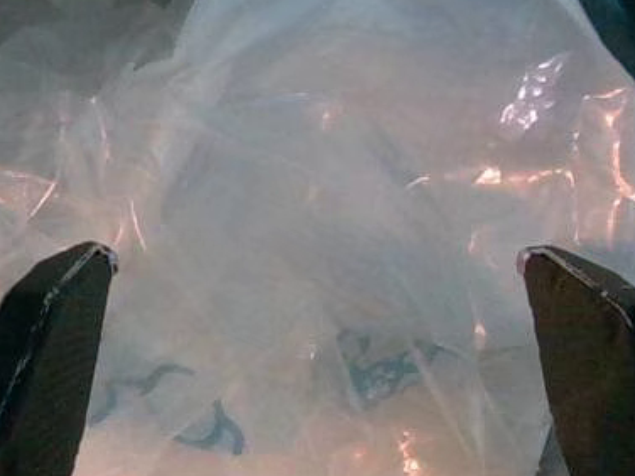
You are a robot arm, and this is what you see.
**What's the camera's distance to the surface at (0,338) (meters)?**
0.078 meters

**Which object lies further away from the lens, the surface at (608,326) or the surface at (488,149)?**
the surface at (488,149)

**distance the surface at (426,193) and the surface at (93,272)
(in meters)**
0.068 meters

